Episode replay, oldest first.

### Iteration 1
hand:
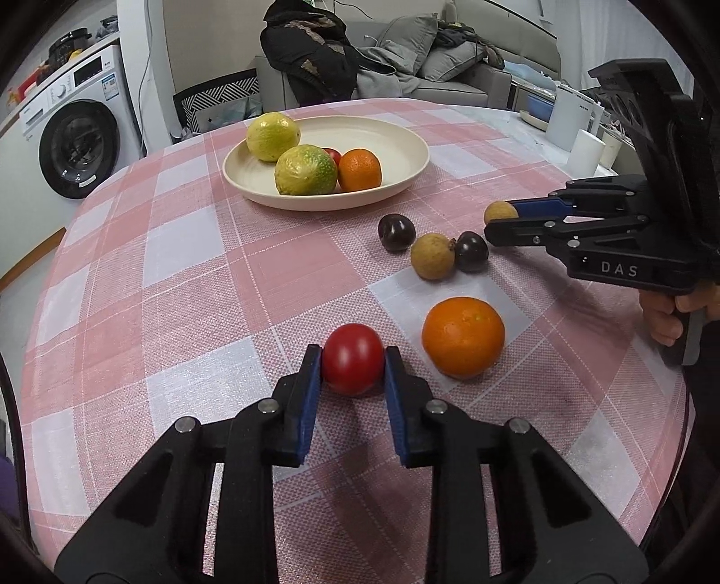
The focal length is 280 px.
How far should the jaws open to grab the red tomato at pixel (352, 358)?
~0.026m

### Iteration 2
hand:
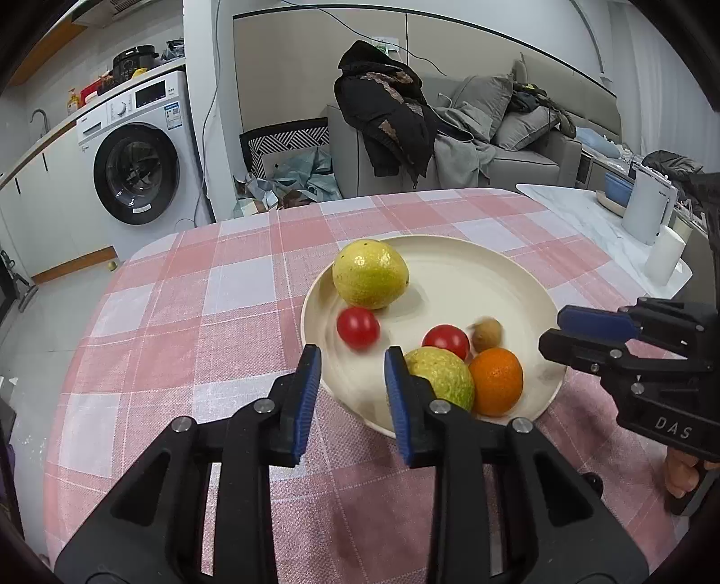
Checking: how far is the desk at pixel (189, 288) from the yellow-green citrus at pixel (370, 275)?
~0.192m
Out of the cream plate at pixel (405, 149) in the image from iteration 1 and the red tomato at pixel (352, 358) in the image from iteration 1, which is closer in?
the red tomato
